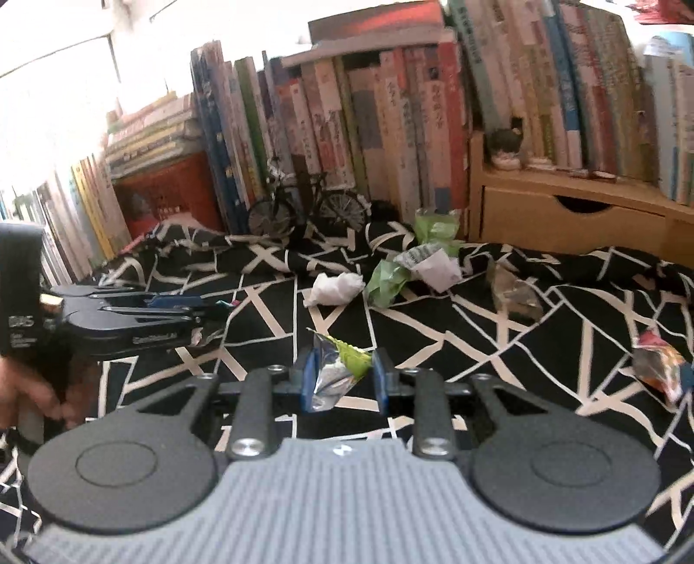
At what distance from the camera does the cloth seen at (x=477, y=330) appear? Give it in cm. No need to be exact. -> 26 cm
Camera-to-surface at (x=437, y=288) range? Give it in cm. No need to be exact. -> 30 cm
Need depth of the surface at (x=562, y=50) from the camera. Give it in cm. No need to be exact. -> 23 cm
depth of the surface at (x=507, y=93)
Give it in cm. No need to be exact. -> 29 cm
